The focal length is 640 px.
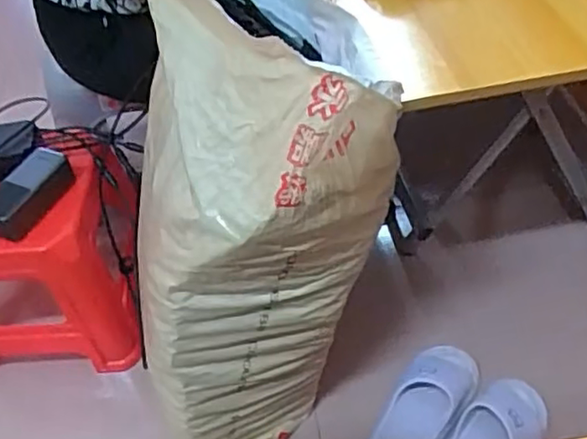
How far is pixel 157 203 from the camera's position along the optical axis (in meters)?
0.719

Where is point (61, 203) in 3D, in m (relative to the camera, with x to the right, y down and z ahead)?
(-0.309, -0.023, 0.863)

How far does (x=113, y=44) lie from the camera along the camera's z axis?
2.729 ft

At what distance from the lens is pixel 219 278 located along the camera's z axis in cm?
64.9

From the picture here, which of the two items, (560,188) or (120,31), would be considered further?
(560,188)

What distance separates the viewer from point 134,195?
3.085 feet

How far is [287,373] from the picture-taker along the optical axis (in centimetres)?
83.4

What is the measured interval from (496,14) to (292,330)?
18.84 inches

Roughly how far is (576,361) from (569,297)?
0.108m

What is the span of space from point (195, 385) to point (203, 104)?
0.356 meters

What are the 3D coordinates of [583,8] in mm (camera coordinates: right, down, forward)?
(391, -284, 839)

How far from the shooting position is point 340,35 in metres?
0.714

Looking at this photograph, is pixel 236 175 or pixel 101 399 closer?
pixel 236 175

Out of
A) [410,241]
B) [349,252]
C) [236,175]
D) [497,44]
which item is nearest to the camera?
[236,175]

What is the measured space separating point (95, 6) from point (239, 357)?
49.0 centimetres

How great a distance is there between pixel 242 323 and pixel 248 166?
0.224 metres

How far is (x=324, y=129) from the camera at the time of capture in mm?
509

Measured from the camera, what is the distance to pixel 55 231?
2.792 ft

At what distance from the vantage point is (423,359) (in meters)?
0.976

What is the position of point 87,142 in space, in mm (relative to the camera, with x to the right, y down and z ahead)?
(-293, -110, 914)

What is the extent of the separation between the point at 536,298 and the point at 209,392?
0.628 m

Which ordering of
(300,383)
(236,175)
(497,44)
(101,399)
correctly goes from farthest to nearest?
(101,399) → (300,383) → (497,44) → (236,175)

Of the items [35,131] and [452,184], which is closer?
[35,131]
